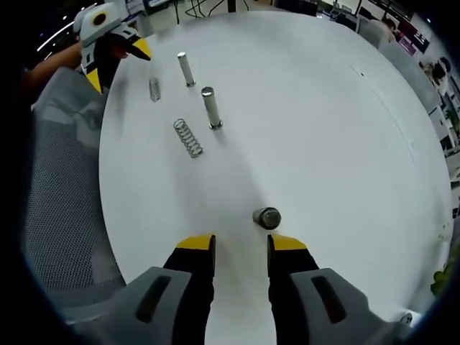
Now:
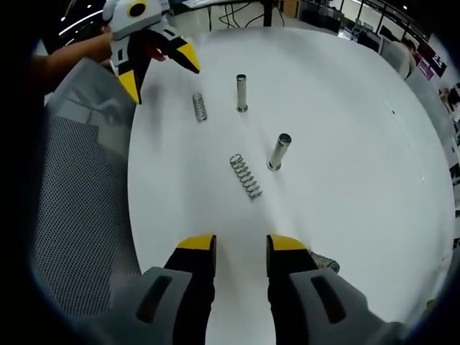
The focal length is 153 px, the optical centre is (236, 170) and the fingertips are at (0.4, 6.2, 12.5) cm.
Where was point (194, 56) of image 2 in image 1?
[146, 47]
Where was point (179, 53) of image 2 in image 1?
[134, 47]
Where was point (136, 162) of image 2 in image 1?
[108, 151]
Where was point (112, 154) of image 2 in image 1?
[89, 149]
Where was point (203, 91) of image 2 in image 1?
[160, 76]
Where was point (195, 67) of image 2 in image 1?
[148, 56]
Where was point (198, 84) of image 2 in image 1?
[157, 71]
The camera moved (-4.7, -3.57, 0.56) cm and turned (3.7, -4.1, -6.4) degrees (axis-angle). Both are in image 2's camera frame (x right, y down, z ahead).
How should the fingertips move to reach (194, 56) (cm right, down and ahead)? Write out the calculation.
Same point in image 1: (146, 47)
Lens distortion: too large to triangulate
Depth by eye ≈ 14.5 cm
Right of the camera ≈ -5.1 cm
Down from the camera ≈ -14.1 cm
Offset = (right, down, depth) - fingertips = (-5.1, -14.1, 14.5) - (0.4, 6.2, 12.5) = (-5.5, -20.3, 2.0) cm
Between the fingers? no
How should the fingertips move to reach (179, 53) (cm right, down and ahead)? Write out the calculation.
Same point in image 1: (134, 47)
Lens distortion: too large to triangulate
Depth by eye ≈ 14.1 cm
Right of the camera ≈ -7.2 cm
Down from the camera ≈ -14.7 cm
Offset = (right, down, depth) - fingertips = (-7.2, -14.7, 14.1) - (0.4, 6.2, 12.5) = (-7.6, -20.9, 1.6) cm
Between the fingers? no
